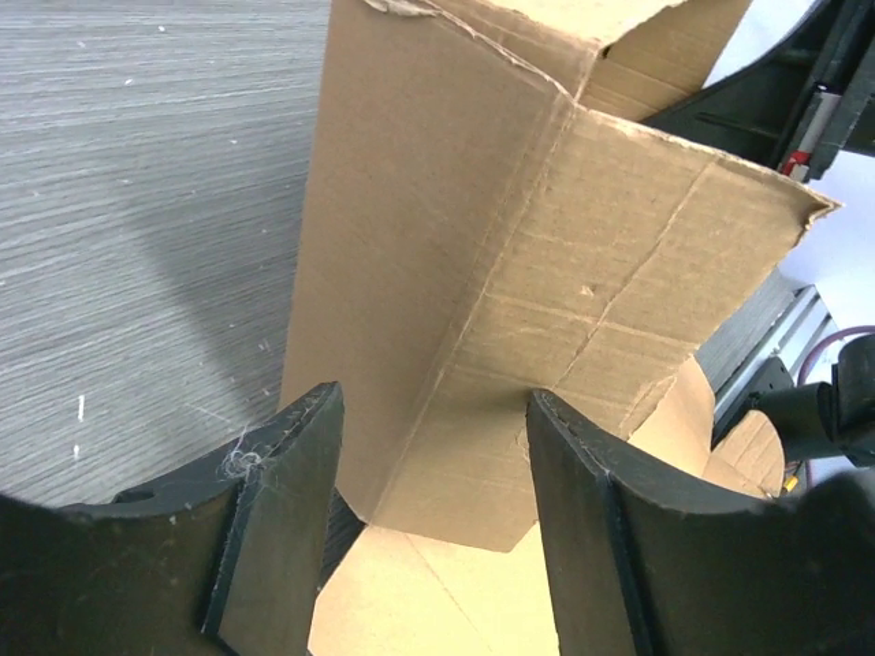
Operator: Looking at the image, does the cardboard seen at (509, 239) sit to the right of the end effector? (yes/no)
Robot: yes
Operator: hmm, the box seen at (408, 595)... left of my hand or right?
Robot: left
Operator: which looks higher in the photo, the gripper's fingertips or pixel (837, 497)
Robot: the gripper's fingertips
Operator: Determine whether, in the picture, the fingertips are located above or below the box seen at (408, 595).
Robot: above
